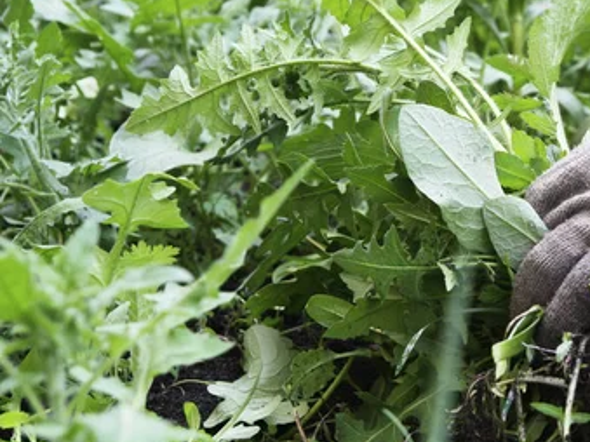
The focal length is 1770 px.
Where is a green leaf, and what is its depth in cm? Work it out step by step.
Position in the image: (227, 87)
Opposite edges: (124, 126), (352, 63)
Apparent size = √((352 - 124)² + (126 - 63)²) = 237 px
True size ≈ 14.4 cm
Distance = focal length × true size / apparent size = 1770 × 14.4 / 237 = 107.5 cm
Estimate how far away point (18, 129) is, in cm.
110.8
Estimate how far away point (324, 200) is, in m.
1.106
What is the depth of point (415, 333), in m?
1.025
